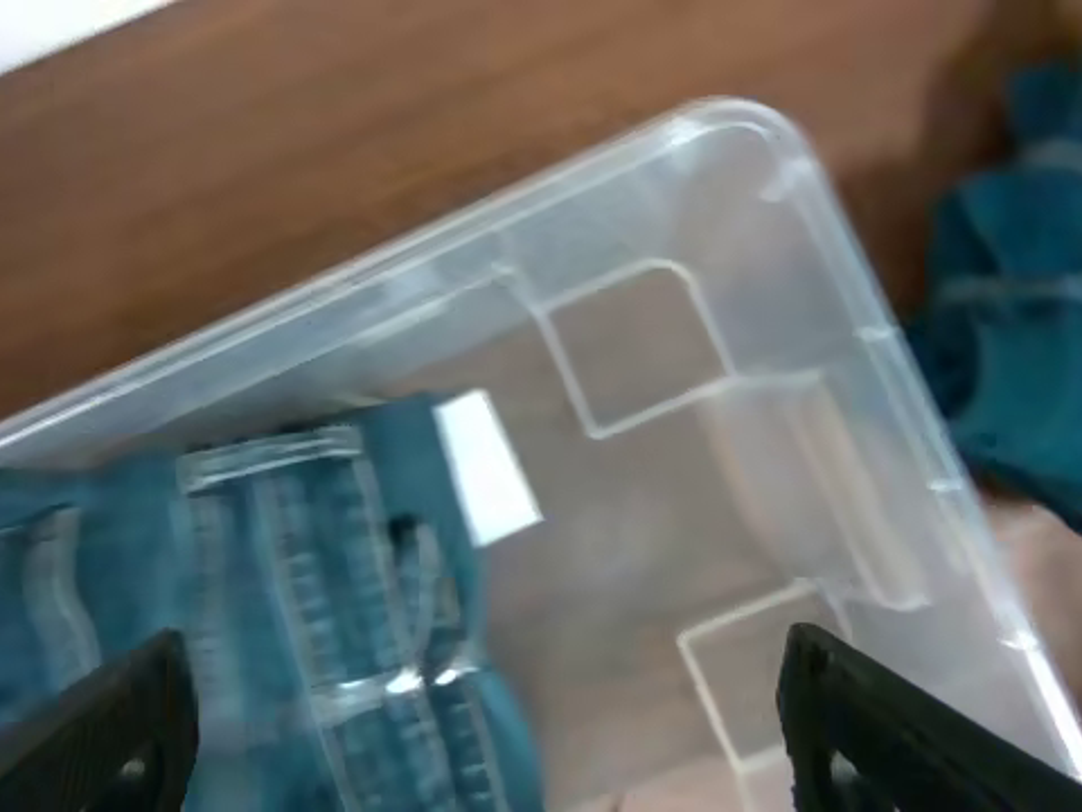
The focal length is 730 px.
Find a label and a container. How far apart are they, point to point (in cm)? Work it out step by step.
Label: pixel (490, 461), depth ≈ 36.5 cm
Container: pixel (898, 359), depth ≈ 22.1 cm
Difference across the image ≈ 13.1 cm
Depth difference = 36.5 - 22.1 = 14.4 cm
Straight-line distance = sqrt(difference across the image^2 + depth difference^2) = sqrt(13.1^2 + 14.4^2) = 19.5 cm
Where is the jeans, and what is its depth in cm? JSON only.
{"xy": [334, 589], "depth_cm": 26.9}
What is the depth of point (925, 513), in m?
0.228
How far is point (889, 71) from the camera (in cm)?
36.1
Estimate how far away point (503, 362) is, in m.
0.368
